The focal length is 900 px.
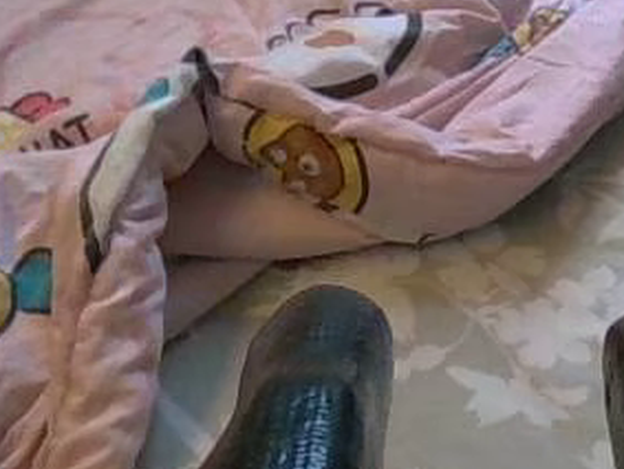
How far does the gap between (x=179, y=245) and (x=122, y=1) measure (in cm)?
32.4

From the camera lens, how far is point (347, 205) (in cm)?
48.4

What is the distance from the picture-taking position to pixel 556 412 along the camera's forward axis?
16.14 inches

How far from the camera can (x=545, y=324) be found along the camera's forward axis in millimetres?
450

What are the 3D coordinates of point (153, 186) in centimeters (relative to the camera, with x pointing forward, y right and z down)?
(45.3, -7.7, -2.3)

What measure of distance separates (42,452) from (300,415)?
36.8cm

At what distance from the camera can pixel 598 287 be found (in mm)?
462

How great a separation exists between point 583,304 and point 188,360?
0.688ft

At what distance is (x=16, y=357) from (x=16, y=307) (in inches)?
1.19

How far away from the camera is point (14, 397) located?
1.389 ft

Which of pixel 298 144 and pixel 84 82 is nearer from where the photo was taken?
pixel 298 144

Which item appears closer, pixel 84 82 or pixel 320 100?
pixel 320 100

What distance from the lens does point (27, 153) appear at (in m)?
0.525

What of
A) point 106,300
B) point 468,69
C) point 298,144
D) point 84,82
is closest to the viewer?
point 106,300

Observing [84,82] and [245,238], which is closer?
[245,238]

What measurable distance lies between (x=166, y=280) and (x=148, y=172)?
6.1 centimetres

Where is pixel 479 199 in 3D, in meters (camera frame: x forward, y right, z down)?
(0.484, 0.093, -0.019)

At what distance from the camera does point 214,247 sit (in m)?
0.491

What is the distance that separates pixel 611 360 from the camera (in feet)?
0.322

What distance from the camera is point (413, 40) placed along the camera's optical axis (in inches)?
22.11

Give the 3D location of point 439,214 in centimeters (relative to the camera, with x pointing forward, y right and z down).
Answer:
(48.5, 7.1, -1.1)

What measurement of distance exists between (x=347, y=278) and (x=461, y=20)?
203 mm

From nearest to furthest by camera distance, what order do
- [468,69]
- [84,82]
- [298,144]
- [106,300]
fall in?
[106,300], [298,144], [468,69], [84,82]
